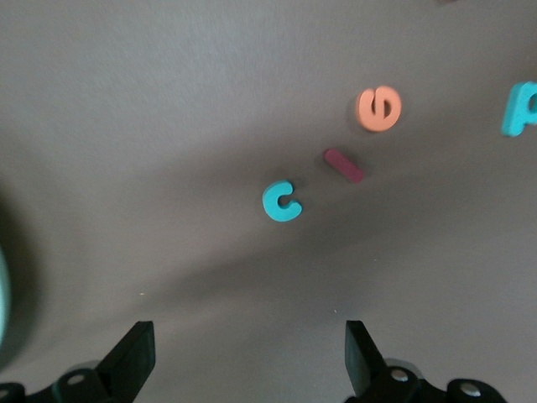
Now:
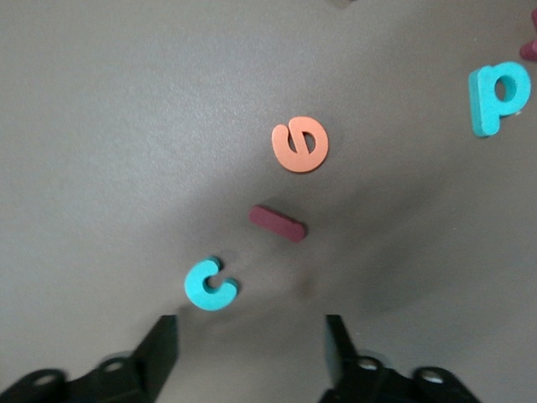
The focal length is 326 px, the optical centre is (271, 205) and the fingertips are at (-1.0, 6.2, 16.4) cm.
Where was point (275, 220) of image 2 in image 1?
[342, 162]
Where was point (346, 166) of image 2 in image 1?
[405, 134]
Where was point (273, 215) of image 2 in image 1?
[342, 158]
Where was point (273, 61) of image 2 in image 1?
[373, 36]
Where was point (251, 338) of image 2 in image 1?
[302, 248]
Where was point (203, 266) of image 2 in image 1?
[282, 186]
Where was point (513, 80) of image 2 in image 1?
out of view
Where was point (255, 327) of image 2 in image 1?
[307, 240]
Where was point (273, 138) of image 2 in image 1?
[361, 99]
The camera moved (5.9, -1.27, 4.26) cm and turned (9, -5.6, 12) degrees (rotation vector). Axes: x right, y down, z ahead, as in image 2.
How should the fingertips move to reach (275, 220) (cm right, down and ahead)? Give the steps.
Same point in image 1: (342, 162)
Lens distortion: small
Without the rotation = (342, 162) rotated by (-9, 5.6, -12) degrees = (370, 195)
Parallax in x = 370 - 275 = 95 px
Pixels from centre = 370 - 271 = 99 px
Depth = (focal length × move right - pixels from centre × move ahead) / parallax = (326 × 5.9 - 99 × 4.26) / 95 = (1923.4 - 421.74) / 95 = 1501.66 / 95 = 15.8 cm
Right of the camera = (x - centre x) × depth / focal length = (275 - 271) × 15.8 / 326 = 0.2 cm
Down from the camera = (y - centre y) × depth / focal length = (220 - 205) × 15.8 / 326 = 0.7 cm
From the fingertips = (right, down, depth) - fingertips = (0.2, 0.7, 15.8) - (-1.0, 6.2, 16.4) = (1.2, -5.5, -0.6) cm
Between the fingers? no
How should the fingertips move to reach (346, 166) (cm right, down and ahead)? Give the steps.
Same point in image 1: (405, 134)
Lens distortion: small
Without the rotation = (405, 134) rotated by (-9, 5.6, -12) degrees = (426, 154)
Parallax in x = 426 - 346 = 80 px
Pixels from centre = 426 - 271 = 155 px
Depth = (focal length × move right - pixels from centre × move ahead) / parallax = (326 × 5.9 - 155 × 4.26) / 80 = (1923.4 - 660.3) / 80 = 1263.1 / 80 = 15.8 cm
Right of the camera = (x - centre x) × depth / focal length = (346 - 271) × 15.8 / 326 = 3.6 cm
Down from the camera = (y - centre y) × depth / focal length = (166 - 205) × 15.8 / 326 = -1.9 cm
From the fingertips = (right, down, depth) - fingertips = (3.6, -1.9, 15.8) - (-1.0, 6.2, 16.4) = (4.6, -8.1, -0.6) cm
Between the fingers? no
